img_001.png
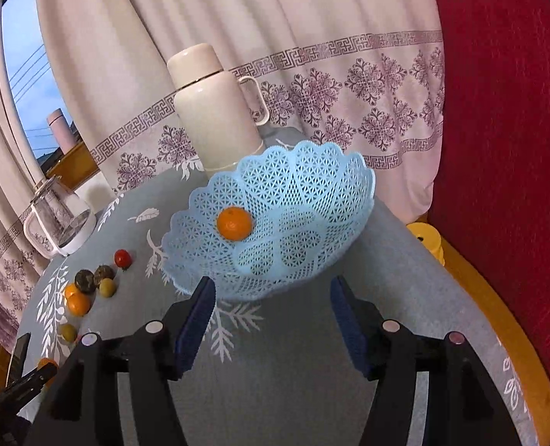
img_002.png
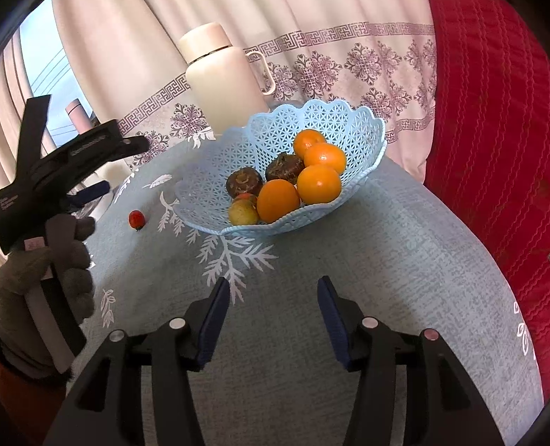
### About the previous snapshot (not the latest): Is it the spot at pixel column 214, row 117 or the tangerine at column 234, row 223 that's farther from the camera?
The spot at pixel column 214, row 117.

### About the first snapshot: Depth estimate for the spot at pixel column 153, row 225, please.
14.4 in.

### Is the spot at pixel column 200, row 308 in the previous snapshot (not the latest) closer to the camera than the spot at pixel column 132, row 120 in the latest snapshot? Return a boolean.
True

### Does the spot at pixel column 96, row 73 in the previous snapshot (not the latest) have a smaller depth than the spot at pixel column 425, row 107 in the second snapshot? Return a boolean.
True

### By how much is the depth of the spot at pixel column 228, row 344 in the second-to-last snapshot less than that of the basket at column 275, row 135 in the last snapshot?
4.1 in.

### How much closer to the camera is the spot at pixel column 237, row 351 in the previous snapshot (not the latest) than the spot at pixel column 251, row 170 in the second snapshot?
2.5 in.

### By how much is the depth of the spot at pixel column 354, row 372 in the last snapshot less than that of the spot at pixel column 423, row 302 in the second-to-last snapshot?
2.0 in.

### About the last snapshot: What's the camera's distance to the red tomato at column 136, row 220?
11.3 in.

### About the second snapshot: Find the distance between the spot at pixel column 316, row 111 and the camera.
9.6 in.

